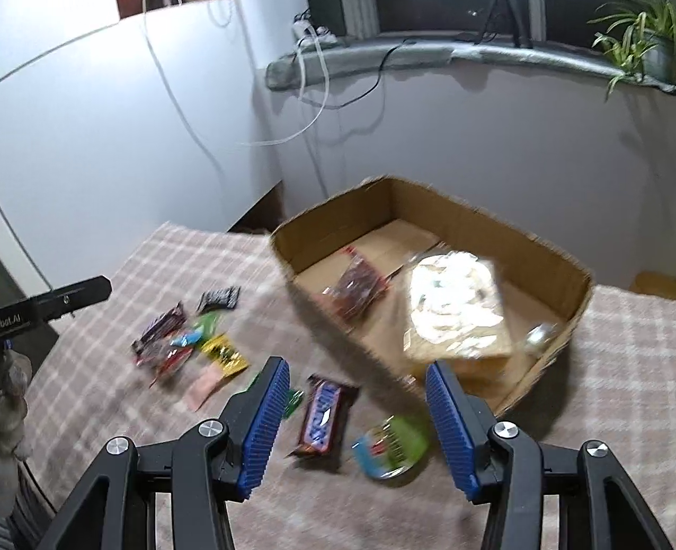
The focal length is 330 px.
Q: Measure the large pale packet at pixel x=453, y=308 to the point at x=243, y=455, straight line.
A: 7.8 inches
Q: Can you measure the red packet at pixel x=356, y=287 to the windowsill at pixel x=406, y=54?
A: 19.5 inches
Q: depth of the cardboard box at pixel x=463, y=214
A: 11.8 inches
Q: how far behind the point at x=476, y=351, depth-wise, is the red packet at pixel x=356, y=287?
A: 2.6 inches
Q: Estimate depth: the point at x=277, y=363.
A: 4.2 inches
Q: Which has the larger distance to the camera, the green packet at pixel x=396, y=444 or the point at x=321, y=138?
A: The point at x=321, y=138
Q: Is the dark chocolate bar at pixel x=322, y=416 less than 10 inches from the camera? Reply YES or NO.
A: YES
